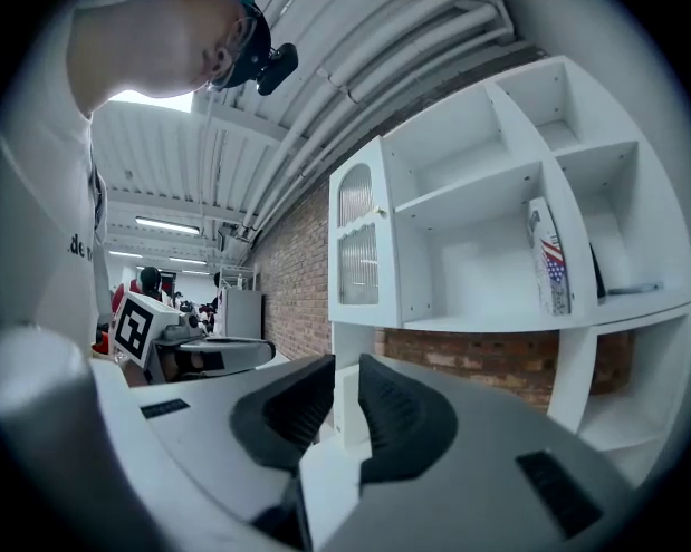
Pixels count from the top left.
* **dist the spot at (337, 133) to the spot at (296, 264) (m):** 1.2
* **Distance (the spot at (326, 350), the spot at (352, 426)) (m):** 0.6
* **the spot at (337, 133) distance from lens (m):** 1.0
* **farther from camera (the spot at (296, 264) vs the spot at (190, 280)):** spot at (190, 280)
* **which farther the spot at (224, 245) or the spot at (352, 426):** spot at (224, 245)
* **measured distance the spot at (224, 245) to the spot at (190, 280) (m):** 1.8
* **the spot at (326, 350) vs the spot at (194, 289) closest:** spot at (326, 350)
